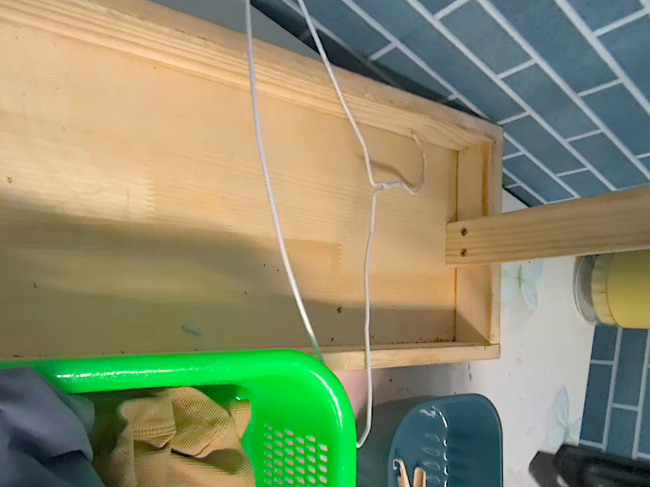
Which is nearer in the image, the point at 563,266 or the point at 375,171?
the point at 375,171

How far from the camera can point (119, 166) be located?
337 millimetres

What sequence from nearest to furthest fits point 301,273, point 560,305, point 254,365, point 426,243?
point 254,365, point 301,273, point 426,243, point 560,305

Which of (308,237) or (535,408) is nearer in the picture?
(308,237)

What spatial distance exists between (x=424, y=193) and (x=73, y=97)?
1.155 feet

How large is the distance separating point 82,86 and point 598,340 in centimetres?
80.5

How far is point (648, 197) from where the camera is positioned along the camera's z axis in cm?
40.7

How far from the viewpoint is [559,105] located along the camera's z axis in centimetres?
50.1

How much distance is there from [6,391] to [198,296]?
18.5 cm

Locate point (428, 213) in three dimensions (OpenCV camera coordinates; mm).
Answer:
(109, -26, 532)

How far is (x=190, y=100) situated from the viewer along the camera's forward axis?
0.37m

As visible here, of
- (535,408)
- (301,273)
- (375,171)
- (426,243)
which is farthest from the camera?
(535,408)

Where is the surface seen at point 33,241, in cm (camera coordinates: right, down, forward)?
(-19.6, -0.1, 29.8)

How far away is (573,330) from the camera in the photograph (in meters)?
0.72

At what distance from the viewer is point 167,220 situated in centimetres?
35.5

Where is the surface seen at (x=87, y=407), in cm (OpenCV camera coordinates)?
(-13.1, 8.4, 23.8)

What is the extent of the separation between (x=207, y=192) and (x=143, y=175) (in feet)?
0.17

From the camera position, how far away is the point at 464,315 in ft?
1.78

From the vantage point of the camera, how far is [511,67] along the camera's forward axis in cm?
46.7

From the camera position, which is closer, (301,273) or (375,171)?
(301,273)

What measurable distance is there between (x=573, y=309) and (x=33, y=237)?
0.71 meters

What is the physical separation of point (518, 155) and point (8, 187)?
0.53m

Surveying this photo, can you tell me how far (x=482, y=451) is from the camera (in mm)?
497
